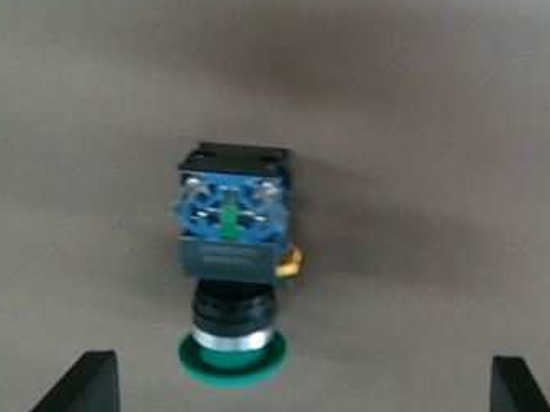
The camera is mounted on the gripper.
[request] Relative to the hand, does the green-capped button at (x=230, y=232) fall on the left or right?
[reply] left
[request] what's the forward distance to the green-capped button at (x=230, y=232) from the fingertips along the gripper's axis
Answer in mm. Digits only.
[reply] 45
